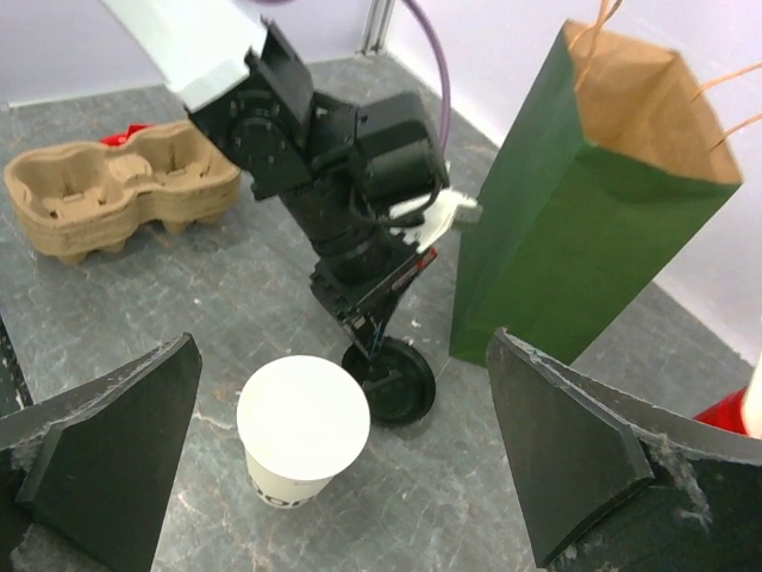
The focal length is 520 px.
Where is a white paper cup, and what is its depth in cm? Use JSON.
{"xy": [303, 402], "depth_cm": 35.4}
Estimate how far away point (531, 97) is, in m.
0.500
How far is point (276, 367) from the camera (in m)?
0.361
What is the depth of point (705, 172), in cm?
37.0
